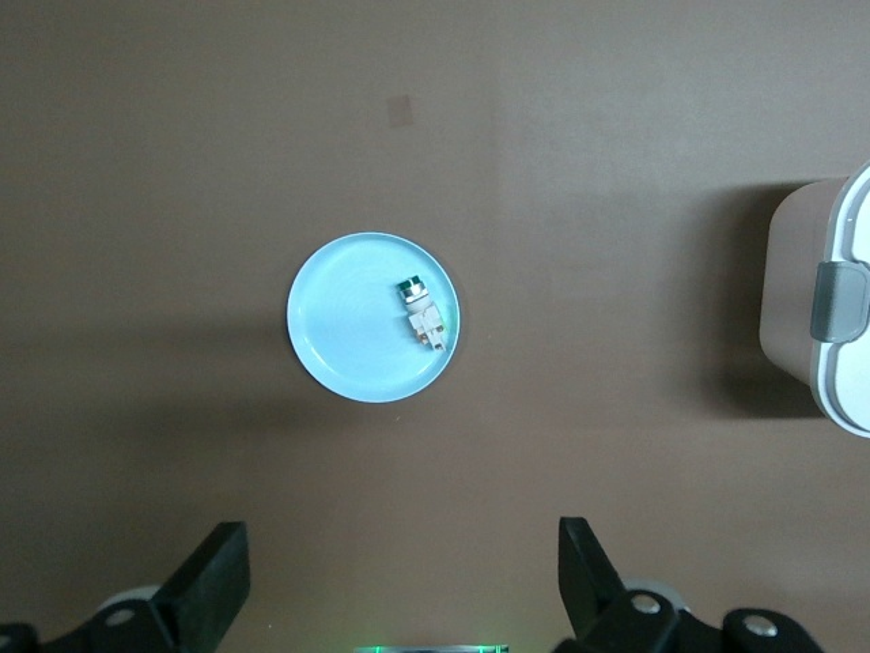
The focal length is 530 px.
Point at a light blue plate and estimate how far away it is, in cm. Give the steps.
Pixel: (351, 333)
Opposite edges: (287, 317), (460, 317)
Span in the image = 460 - 287 = 173 px
True span ~ 18.6 cm
Depth = focal length * true span / span in the image = 530 * 18.6 / 173 = 57.0 cm
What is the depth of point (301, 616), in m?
0.659
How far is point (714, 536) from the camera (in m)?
0.623
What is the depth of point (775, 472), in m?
0.604
